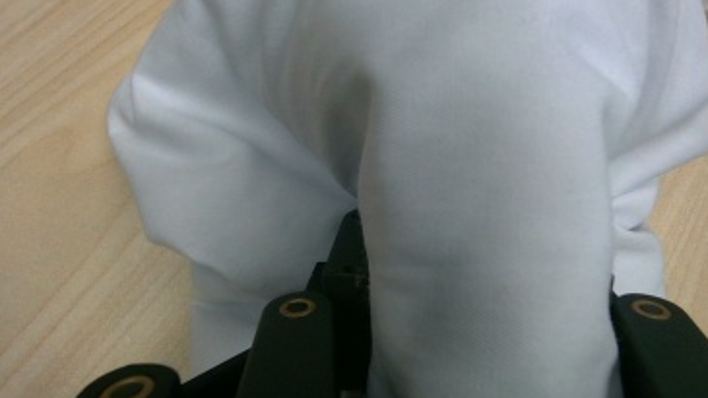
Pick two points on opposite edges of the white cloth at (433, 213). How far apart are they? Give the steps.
Actual span ≈ 13.4 cm
Opposite edges: (142, 213), (646, 213)
Span in the image = 646 - 142 = 504 px
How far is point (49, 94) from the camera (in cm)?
12.2
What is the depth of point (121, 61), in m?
0.127
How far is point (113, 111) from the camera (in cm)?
11.5
